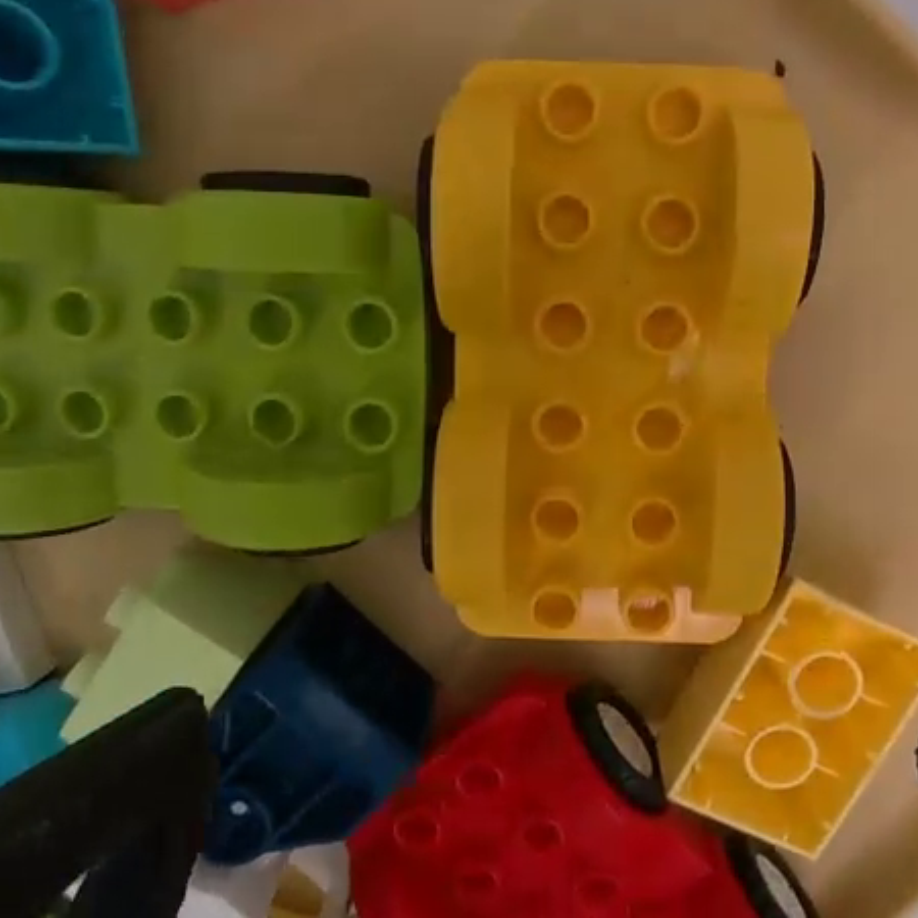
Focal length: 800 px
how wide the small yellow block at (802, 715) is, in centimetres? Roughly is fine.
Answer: about 4 centimetres
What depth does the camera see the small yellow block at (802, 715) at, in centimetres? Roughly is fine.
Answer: about 14 centimetres
